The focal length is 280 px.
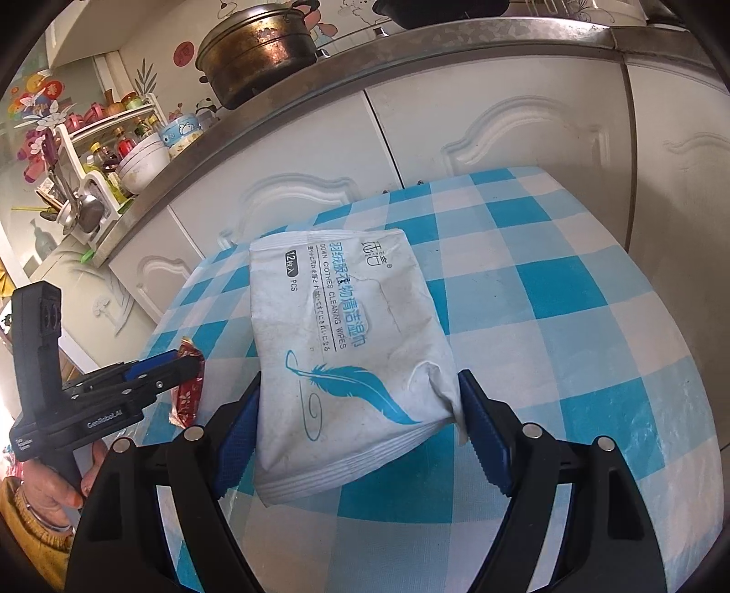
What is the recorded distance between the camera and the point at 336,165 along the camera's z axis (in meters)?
0.366

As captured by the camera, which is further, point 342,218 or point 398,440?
point 342,218

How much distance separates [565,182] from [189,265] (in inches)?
28.79

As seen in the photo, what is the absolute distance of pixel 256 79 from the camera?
390 mm

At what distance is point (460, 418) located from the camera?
0.094 m

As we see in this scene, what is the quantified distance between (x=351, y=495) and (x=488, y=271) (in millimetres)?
176

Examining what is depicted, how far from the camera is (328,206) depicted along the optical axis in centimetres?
41.1

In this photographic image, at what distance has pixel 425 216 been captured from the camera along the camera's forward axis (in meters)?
0.291

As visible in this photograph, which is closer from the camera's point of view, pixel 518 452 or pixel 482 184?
pixel 518 452

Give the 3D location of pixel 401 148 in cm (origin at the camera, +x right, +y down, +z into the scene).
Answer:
(4.7, -20.8, 33.9)

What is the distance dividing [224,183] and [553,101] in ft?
1.705

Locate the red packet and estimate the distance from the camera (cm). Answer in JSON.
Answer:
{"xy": [187, 392], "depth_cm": 18.7}

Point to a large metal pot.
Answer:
(259, 49)

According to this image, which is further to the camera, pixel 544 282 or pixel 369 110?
pixel 369 110

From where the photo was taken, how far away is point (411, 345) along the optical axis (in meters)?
0.106

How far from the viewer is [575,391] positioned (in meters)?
0.111

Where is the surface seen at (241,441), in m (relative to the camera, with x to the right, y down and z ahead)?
(-0.041, 0.046, 0.077)

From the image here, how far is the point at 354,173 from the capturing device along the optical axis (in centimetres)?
37.3

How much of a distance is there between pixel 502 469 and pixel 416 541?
0.230 feet
